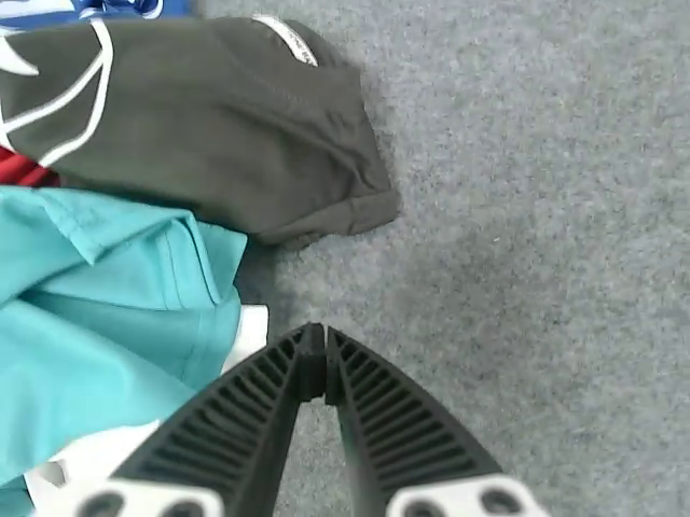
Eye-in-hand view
Prompt: The point at (x=304, y=127) is how far from the camera? Tell me briefly.
Response: Depth: 25.5 cm.

Prompt: The point at (x=505, y=280) is how far from the camera? Tell me briefly.
Response: Depth: 28.5 cm.

Prompt: The dark shirt at (x=206, y=120) is how far from the camera? Tell me briefly.
Response: Depth: 23.6 cm.

Prompt: The point at (x=354, y=199) is how far from the camera? Tell me briefly.
Response: Depth: 27.5 cm.

Prompt: The point at (x=277, y=190) is how far from the camera? Tell me briefly.
Response: Depth: 24.8 cm.

